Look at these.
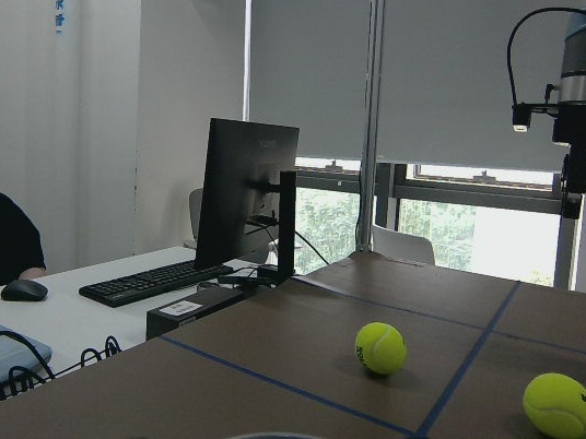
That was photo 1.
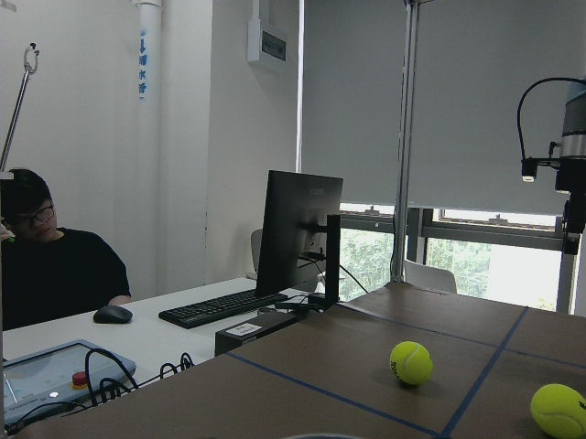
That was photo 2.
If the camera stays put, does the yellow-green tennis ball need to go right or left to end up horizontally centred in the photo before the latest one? Left.
